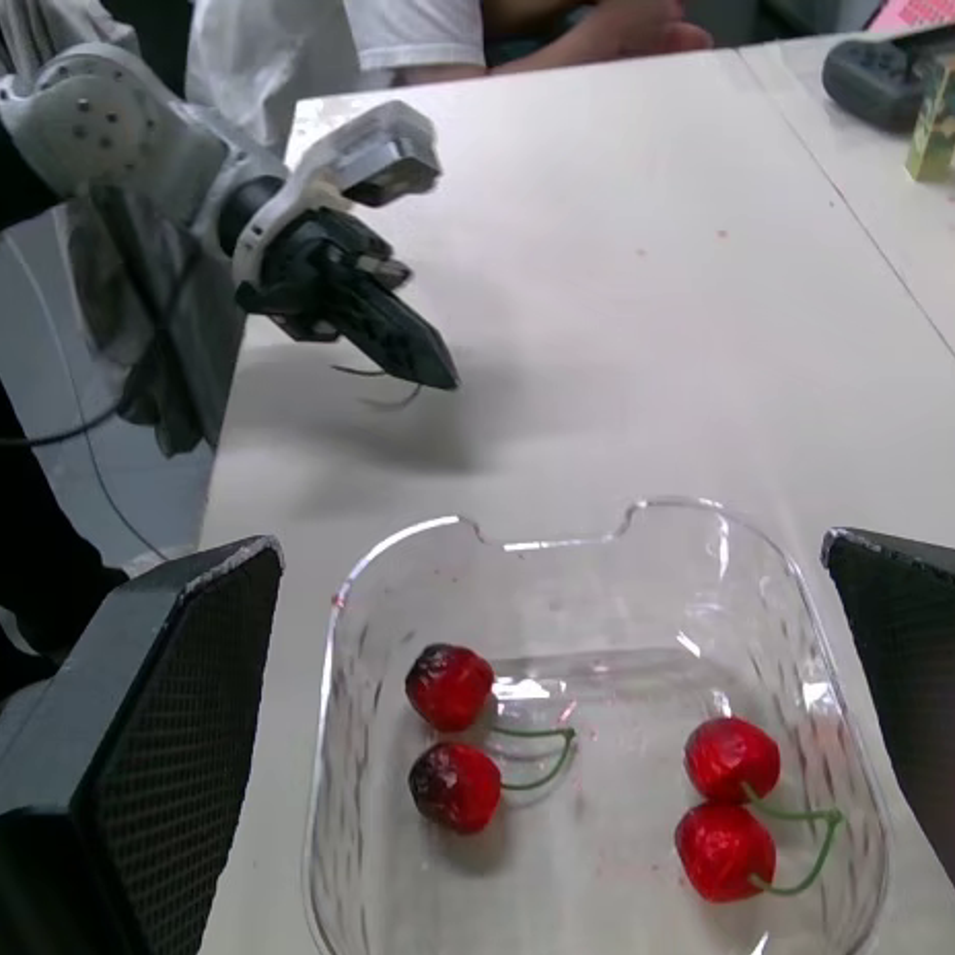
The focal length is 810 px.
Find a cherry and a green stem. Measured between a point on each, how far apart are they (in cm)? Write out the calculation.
Cherry: pixel (449, 680), depth ≈ 29.5 cm
Green stem: pixel (569, 731), depth ≈ 29.9 cm
Difference in the image plane ≈ 4.9 cm
Depth difference = 29.9 - 29.5 = 0.4 cm
Straight-line distance = sqrt(difference in the image plane^2 + depth difference^2) = sqrt(4.9^2 + 0.4^2) = 4.9 cm
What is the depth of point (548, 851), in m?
0.272
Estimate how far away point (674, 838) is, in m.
0.269
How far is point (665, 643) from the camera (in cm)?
31.3
